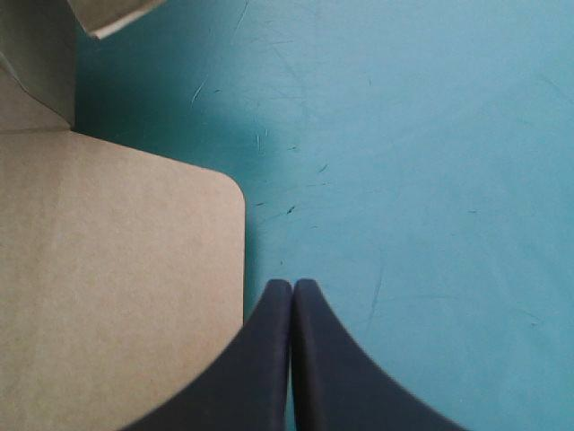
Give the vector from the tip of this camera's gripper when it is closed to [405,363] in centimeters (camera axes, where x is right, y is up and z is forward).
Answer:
(5.6, -4.9, 9.3)

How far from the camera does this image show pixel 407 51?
29.4 centimetres

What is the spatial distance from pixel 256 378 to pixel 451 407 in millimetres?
171

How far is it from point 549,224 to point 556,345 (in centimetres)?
6.3

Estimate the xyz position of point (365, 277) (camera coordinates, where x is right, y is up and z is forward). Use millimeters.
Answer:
(42, -44, 233)

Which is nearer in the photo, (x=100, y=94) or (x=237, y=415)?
(x=237, y=415)

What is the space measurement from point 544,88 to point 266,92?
0.566ft

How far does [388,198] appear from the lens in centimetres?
25.0

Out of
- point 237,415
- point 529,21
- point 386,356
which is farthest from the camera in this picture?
point 529,21

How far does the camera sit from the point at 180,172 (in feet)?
0.802

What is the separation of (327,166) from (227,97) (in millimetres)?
81

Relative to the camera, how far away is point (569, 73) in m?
0.281

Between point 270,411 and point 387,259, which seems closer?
point 270,411

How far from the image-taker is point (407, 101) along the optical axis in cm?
27.8

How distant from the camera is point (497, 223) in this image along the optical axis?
0.795 feet

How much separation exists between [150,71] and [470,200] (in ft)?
0.706

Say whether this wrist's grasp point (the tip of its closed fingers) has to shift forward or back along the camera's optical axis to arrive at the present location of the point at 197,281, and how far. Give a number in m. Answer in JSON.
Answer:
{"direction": "forward", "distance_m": 0.099}

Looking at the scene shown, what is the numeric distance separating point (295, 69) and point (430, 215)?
0.127 metres

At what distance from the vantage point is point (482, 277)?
0.230m

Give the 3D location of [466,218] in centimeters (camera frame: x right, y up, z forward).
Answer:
(9.9, -1.3, 24.4)

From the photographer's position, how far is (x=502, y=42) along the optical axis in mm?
292

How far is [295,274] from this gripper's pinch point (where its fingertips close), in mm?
113

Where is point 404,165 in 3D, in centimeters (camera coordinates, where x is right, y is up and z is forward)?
(6.9, 1.7, 25.9)

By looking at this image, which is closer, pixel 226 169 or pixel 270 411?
pixel 270 411

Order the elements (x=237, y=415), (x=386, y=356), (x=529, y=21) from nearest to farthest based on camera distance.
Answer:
(x=237, y=415) → (x=386, y=356) → (x=529, y=21)

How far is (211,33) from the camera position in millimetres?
307

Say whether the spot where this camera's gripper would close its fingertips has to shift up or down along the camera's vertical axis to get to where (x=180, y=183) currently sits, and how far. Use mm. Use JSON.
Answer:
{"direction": "up", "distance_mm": 38}
